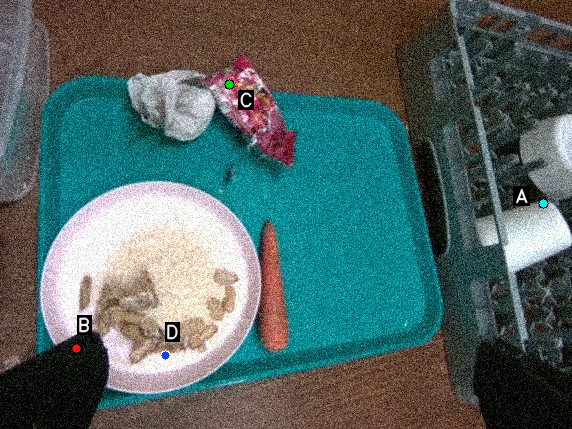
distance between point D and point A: 43.2 centimetres
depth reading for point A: 43.1 centimetres
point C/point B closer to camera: point B
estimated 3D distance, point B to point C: 37.3 centimetres
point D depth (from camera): 34.5 centimetres
